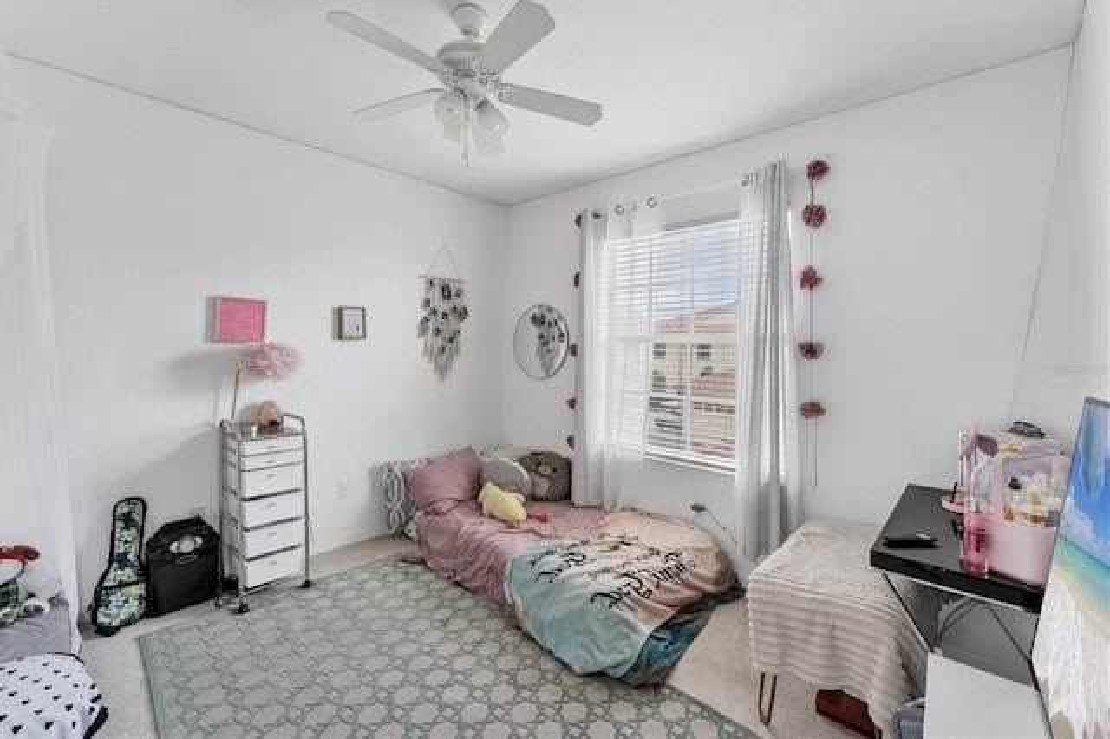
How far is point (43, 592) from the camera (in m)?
2.02
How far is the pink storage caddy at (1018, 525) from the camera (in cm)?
132.1
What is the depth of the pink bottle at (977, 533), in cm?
136.6
